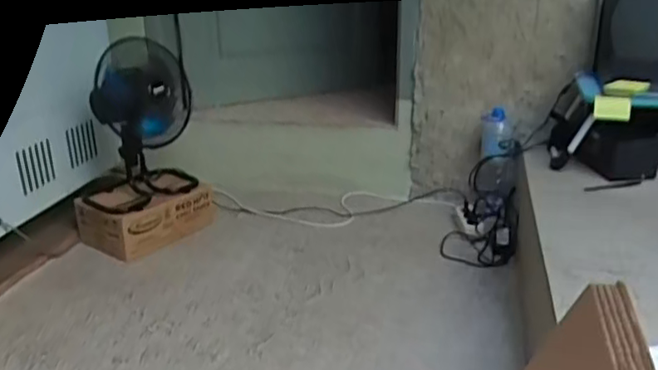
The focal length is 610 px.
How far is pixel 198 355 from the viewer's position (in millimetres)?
1226

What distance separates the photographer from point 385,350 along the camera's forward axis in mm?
1247

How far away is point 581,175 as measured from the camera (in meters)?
1.54

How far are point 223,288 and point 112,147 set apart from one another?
481 millimetres

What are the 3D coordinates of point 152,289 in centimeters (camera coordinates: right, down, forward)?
(-40.7, 24.2, 140.6)

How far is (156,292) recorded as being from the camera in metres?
1.40

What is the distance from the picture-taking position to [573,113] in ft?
6.12

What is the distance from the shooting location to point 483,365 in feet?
4.03

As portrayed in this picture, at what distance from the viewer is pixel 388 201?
1.91 metres

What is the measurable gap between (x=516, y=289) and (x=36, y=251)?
1163mm

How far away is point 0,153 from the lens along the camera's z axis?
1.34 m

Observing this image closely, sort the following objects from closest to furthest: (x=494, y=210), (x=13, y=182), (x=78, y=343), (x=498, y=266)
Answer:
(x=78, y=343) < (x=13, y=182) < (x=498, y=266) < (x=494, y=210)

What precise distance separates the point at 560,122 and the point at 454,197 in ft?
1.29

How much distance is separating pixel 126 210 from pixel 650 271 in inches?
45.46

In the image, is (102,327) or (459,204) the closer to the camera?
(102,327)

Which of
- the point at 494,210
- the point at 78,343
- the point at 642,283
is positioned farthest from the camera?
the point at 494,210

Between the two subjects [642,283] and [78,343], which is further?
[78,343]

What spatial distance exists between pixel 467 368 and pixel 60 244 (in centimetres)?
101.2

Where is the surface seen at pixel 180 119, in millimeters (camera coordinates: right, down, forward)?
(-356, -159, 1463)

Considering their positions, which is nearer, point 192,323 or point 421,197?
point 192,323

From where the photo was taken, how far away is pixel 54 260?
1491 millimetres

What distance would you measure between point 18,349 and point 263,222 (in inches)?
28.72

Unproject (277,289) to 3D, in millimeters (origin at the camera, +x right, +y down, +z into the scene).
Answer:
(-123, 249, 1447)
